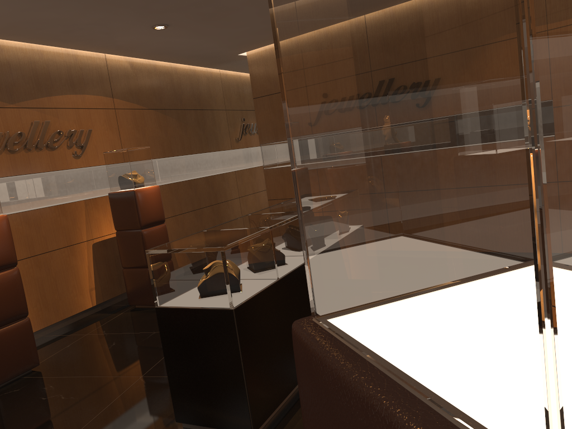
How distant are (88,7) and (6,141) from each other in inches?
69.5

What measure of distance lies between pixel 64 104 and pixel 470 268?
6578mm

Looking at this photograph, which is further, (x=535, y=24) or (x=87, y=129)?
(x=87, y=129)

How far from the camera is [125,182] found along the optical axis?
6041 millimetres

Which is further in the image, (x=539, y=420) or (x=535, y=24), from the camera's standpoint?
(x=539, y=420)

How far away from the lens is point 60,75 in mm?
6074

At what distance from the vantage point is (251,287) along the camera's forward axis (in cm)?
310

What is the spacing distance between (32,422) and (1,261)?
1.51 meters

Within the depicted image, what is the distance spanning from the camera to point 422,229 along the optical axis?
15.3 inches

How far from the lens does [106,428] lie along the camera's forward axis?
11.3 feet

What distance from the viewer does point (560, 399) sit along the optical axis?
29 centimetres

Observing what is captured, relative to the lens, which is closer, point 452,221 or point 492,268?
point 492,268

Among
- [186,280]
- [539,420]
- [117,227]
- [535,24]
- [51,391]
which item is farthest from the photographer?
[117,227]

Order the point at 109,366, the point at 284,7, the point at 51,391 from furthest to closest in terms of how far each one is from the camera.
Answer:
the point at 109,366 > the point at 51,391 > the point at 284,7

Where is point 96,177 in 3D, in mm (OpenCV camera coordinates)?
(-2478, -485, 6474)

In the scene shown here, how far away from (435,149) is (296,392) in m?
3.47

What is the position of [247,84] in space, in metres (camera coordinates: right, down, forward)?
(-0.79, -2.63, 10.03)

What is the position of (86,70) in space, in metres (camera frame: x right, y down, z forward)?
(-2.59, -1.88, 6.44)

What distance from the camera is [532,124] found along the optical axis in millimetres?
273

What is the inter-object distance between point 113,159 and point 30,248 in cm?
140

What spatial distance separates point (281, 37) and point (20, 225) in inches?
225

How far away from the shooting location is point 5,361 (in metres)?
4.41

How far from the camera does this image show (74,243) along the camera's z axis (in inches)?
240
